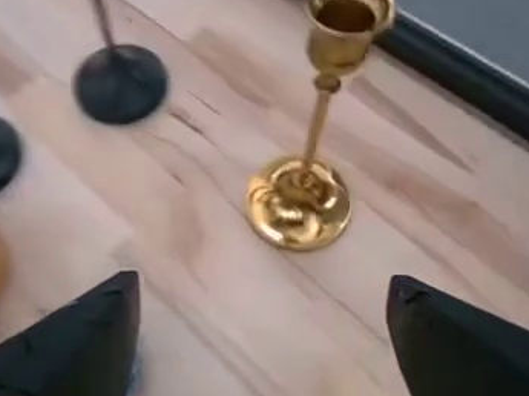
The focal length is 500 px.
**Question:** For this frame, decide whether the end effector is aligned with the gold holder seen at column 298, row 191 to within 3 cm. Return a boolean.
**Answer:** false

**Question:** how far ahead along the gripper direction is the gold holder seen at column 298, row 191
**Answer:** around 19 cm

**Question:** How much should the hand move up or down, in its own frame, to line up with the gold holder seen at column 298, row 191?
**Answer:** down: 4 cm

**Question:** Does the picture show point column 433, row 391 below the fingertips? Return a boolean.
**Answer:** true

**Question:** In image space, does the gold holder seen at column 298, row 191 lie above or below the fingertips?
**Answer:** above

